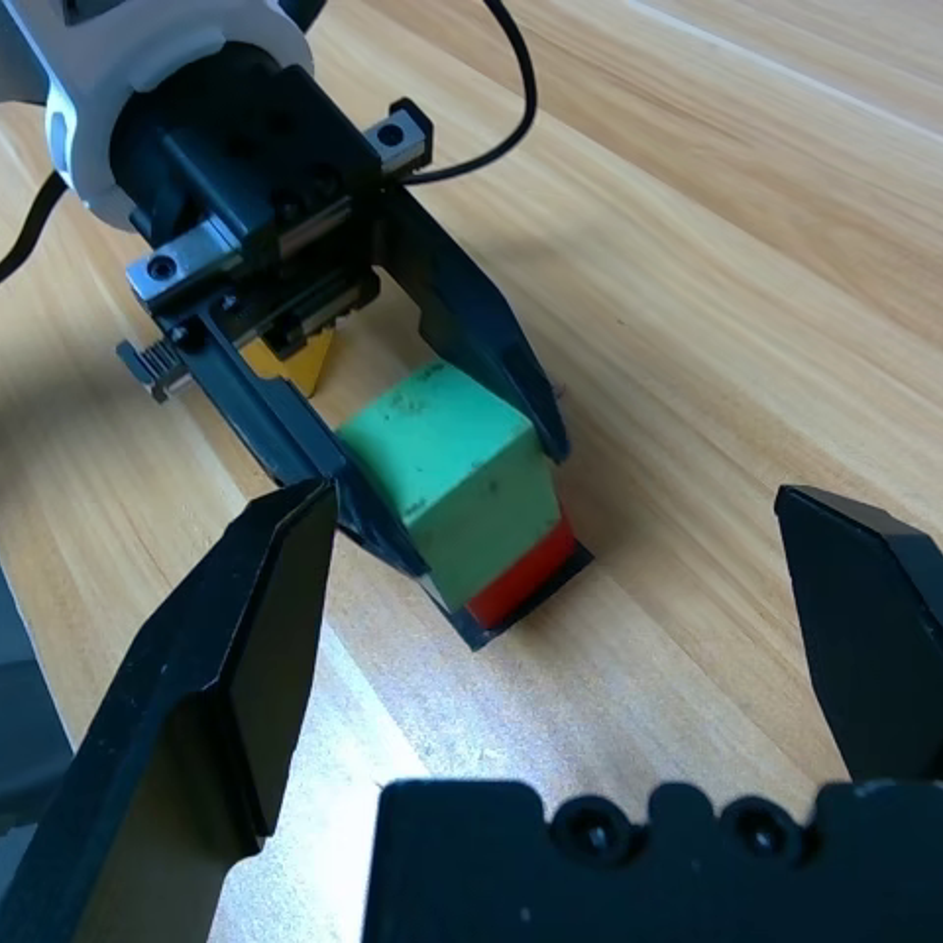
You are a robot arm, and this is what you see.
* **required jaw opening for the green block at (452,456) (m):** 0.039
* **distance between the green block at (452,456) and the red block at (531,570) (m):** 0.065
* **the green block at (452,456) len (m):** 0.057
* **camera-to-red block at (531,570) distance (m):** 0.240
* **the green block at (452,456) depth estimate (m):** 0.188
